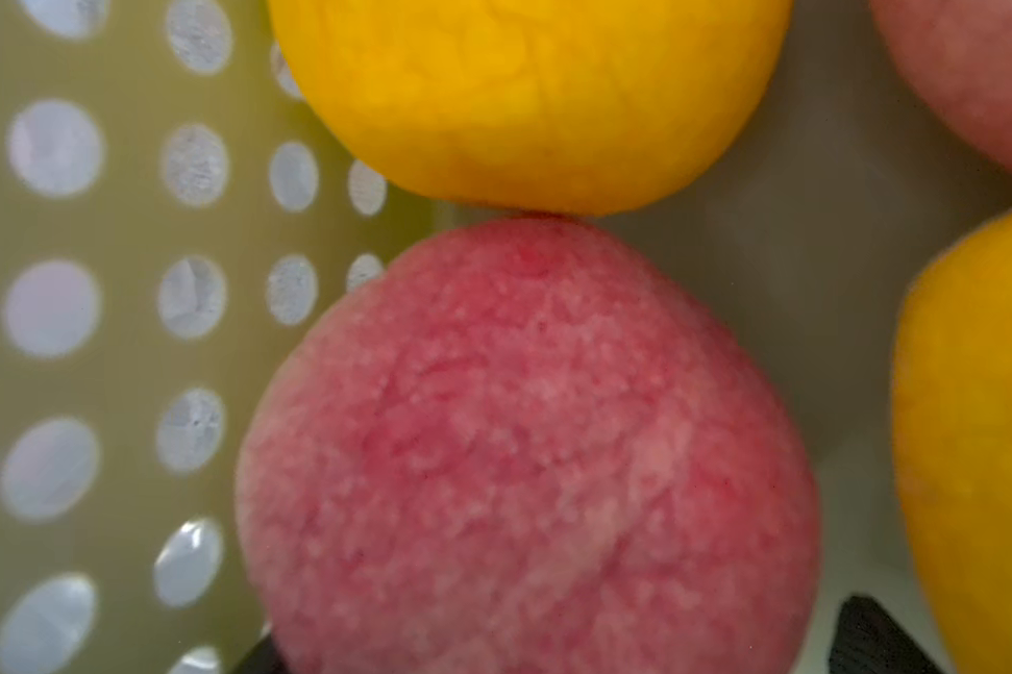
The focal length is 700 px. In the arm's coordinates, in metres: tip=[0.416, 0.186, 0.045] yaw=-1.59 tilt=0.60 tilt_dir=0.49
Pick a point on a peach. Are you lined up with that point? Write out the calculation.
Peach: at (529, 495)
Where the gripper would land if lowered straight down: (597, 637)
Gap right in the picture ≈ 0.003 m
Gap up in the picture ≈ 0.026 m
Picture right, in the arm's axes = (cos(yaw), sin(yaw)) = (cos(-1.59), sin(-1.59)) = (-0.019, -1.000)
Picture up, in the arm's axes = (-sin(yaw), cos(yaw)) = (1.000, -0.019)
Move = gap right × picture right + gap up × picture up = 0.003 × (-0.019, -1.000) + 0.026 × (1.000, -0.019) = (0.026, -0.003) m
Target = tip + move = (0.416, 0.186) + (0.026, -0.003) = (0.442, 0.183) m
Distance to move = √(0.026² + (-0.003)²) = 0.026 m
Lined up (within 0.02 m)? 0.026 ≥ 0.02, so no
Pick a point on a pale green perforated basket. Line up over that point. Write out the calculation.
Pale green perforated basket: at (113, 214)
Where the gripper would land if lowered straight down: (597, 637)
Gap right in the picture ≈ -0.044 m
Gap up in the picture ≈ 0.052 m
Picture right, in the arm's axes = (cos(yaw), sin(yaw)) = (cos(-1.59), sin(-1.59)) = (-0.019, -1.000)
Picture up, in the arm's axes = (-sin(yaw), cos(yaw)) = (1.000, -0.019)
Move = gap right × picture right + gap up × picture up = -0.044 × (-0.019, -1.000) + 0.052 × (1.000, -0.019) = (0.053, 0.043) m
Target = tip + move = (0.416, 0.186) + (0.053, 0.043) = (0.469, 0.229) m
Distance to move = √(0.053² + 0.043²) = 0.068 m
Lined up to begin with (within 0.02 m)? 0.068 ≥ 0.02, so no
